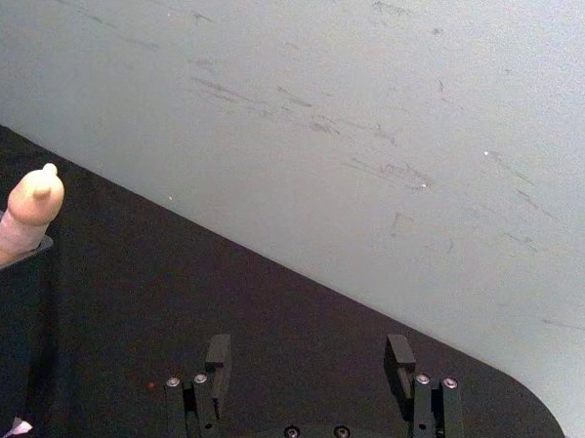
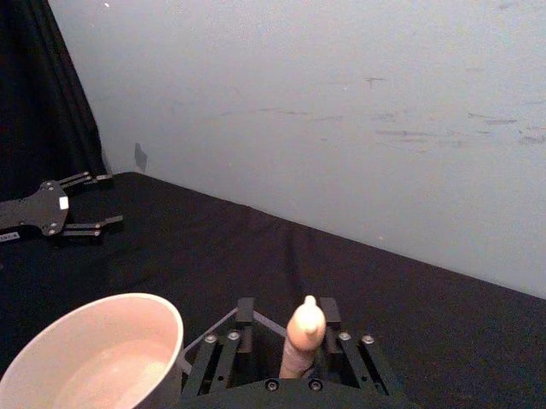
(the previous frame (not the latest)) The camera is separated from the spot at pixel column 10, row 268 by 15.0 centimeters.
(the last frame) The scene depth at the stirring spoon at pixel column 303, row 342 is 13.9 centimeters.
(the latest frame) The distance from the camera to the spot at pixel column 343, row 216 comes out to 49.1 centimeters.
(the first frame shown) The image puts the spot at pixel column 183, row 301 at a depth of 35.1 centimeters.
